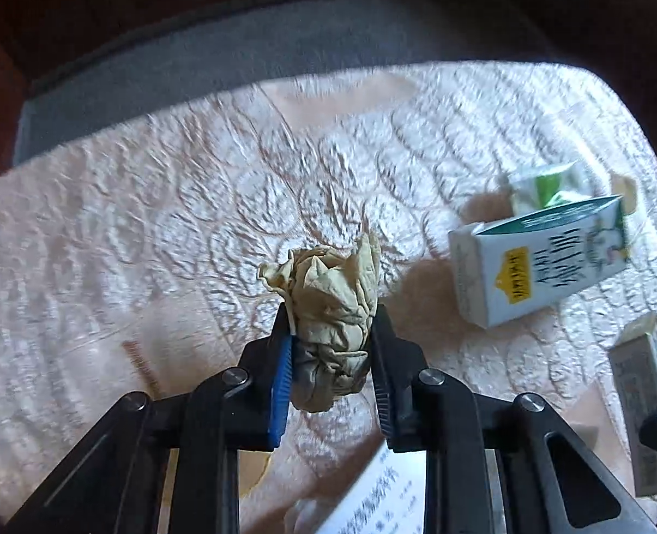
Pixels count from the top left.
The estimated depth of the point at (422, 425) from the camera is 6.9 cm.
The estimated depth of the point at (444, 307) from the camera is 17.8 cm.
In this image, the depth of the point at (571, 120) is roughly 22.7 cm.
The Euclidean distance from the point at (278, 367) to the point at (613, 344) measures 24.6 cm.
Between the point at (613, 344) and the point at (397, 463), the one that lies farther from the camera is the point at (613, 344).
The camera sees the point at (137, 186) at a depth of 17.7 cm.
